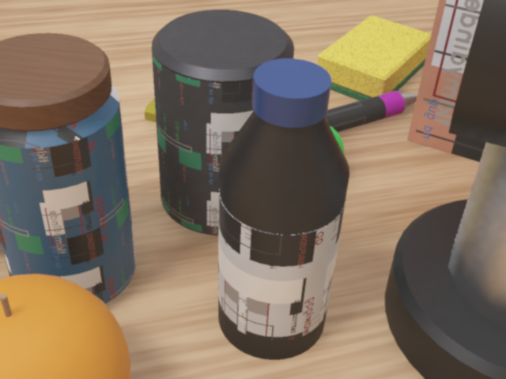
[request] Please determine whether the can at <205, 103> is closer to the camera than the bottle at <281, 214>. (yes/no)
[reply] No
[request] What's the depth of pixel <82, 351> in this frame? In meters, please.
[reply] About 0.249 m
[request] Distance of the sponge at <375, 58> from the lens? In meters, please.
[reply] About 0.510 m
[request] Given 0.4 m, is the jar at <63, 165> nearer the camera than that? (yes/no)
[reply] Yes
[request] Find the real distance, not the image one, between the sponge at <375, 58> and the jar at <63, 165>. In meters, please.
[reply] About 0.298 m
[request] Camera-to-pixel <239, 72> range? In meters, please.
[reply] About 0.326 m
